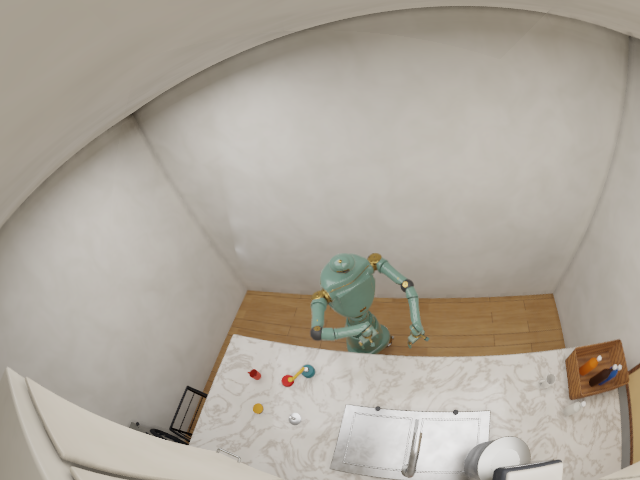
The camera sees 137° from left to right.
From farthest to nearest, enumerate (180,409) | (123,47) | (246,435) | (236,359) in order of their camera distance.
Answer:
(180,409) → (236,359) → (246,435) → (123,47)

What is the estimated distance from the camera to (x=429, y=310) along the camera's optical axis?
2.81 metres

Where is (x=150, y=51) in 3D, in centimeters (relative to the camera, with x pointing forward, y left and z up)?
(29.2, 27.3, 30.4)

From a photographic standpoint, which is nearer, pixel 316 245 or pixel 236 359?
pixel 236 359

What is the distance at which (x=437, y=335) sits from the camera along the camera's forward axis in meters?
2.56

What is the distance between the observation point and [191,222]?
2857 mm

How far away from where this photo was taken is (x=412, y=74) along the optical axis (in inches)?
53.39

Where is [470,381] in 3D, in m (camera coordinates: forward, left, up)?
(1.380, -0.982, -0.924)

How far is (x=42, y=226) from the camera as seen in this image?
4.081 feet

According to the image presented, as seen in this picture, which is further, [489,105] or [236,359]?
[236,359]

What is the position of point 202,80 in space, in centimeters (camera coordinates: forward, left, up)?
(166.3, 90.5, 122.8)

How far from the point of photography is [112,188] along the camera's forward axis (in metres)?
1.88

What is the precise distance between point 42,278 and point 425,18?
3.14 metres

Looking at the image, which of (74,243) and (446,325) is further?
(446,325)

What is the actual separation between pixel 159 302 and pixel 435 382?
2.60 metres

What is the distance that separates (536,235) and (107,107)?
9.795 feet

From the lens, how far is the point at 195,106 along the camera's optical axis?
6.052 ft

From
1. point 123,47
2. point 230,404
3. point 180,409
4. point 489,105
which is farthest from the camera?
point 180,409

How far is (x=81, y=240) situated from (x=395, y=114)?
8.585 feet

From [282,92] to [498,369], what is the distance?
2400 mm

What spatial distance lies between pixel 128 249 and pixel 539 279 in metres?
4.26

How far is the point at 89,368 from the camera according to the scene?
149.9 cm

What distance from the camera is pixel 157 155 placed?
232.2cm
